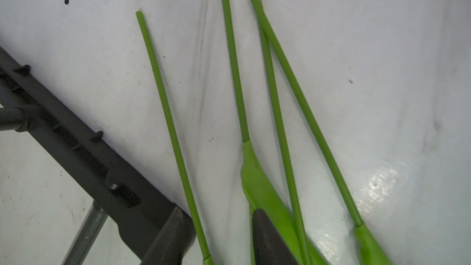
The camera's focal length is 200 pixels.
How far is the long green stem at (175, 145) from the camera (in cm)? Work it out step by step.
Actual size ≈ 17.4 cm
Edges: (139, 11), (206, 258)
Apparent size = √((206 − 139)² + (258 − 11)²) = 256 px
Distance = focal length × actual size / apparent size = 200 × 17.4 / 256 = 13.6 cm
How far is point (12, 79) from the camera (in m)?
0.17
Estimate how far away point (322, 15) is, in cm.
12.1
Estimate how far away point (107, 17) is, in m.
0.17
